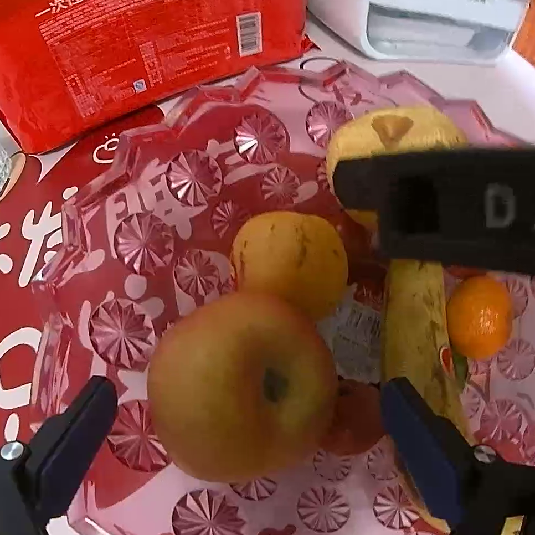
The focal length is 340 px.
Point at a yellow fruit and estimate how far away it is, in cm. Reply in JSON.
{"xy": [292, 261], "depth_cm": 12.8}
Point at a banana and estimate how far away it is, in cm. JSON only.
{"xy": [417, 333], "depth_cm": 13.3}
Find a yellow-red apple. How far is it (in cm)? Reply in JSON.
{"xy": [240, 389], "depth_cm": 8.8}
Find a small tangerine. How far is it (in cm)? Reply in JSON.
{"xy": [479, 318], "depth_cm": 12.8}
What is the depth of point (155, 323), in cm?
14.7
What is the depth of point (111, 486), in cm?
14.7
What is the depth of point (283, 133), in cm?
17.5
